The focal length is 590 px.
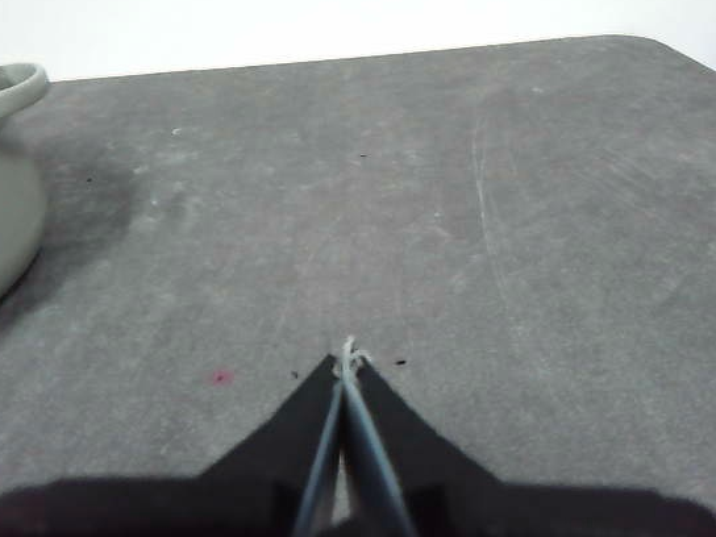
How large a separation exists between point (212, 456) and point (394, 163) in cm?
29.1

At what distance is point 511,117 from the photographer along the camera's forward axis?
0.543 meters

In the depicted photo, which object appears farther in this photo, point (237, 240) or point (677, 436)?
point (237, 240)

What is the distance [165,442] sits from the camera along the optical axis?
0.262 metres

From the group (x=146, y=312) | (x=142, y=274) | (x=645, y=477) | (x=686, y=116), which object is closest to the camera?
(x=645, y=477)

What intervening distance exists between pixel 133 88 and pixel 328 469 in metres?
0.654

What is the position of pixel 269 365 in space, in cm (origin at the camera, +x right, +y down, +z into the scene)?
(-4.5, 4.9, 29.8)

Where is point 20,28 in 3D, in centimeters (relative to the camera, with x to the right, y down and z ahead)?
(-38.4, -27.4, 66.6)

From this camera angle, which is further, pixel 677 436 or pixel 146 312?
pixel 146 312

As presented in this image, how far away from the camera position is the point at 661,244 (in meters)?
0.368

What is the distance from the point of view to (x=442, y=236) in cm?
38.7

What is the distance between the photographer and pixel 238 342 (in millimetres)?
312

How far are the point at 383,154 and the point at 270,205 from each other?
116mm

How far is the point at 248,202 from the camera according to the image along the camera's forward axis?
0.436 meters

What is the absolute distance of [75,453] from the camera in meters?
0.260

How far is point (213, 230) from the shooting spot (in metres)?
0.404

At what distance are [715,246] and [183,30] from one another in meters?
0.590

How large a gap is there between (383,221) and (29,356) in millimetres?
225

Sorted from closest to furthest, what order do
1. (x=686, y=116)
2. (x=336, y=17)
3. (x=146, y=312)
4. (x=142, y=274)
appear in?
1. (x=146, y=312)
2. (x=142, y=274)
3. (x=686, y=116)
4. (x=336, y=17)

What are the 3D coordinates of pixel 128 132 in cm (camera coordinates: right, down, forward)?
(-21.7, -12.9, 55.7)

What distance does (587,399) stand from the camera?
0.894 feet

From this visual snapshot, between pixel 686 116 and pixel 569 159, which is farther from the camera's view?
pixel 686 116

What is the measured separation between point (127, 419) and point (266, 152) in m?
0.291
